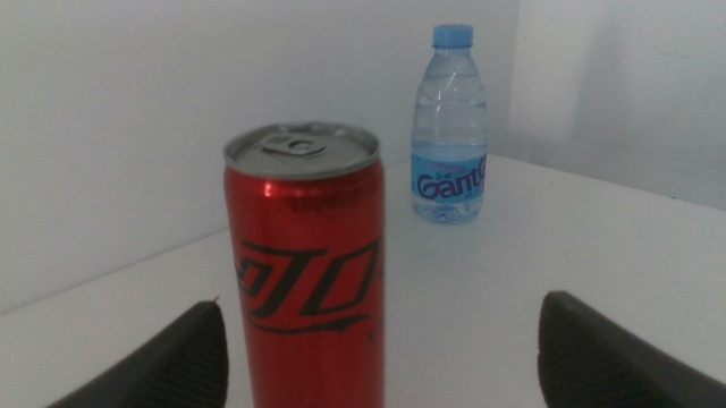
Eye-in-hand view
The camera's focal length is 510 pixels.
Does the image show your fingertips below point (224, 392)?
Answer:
No.
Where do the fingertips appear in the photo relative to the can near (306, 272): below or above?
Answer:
The fingertips appear below the can near (306, 272) in the photo.
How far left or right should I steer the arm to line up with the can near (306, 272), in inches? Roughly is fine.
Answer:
Something like 1 in to the left.
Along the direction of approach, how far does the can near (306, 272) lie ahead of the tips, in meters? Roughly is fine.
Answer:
Around 0.06 m to go.
